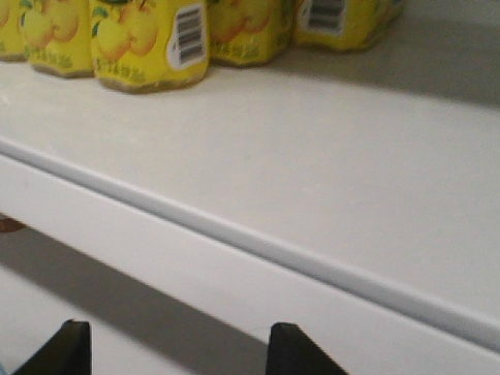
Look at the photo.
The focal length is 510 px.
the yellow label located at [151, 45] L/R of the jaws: left
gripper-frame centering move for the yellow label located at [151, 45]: left 1.4 centimetres, up 6.5 centimetres
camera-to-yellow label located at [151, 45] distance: 27.6 centimetres
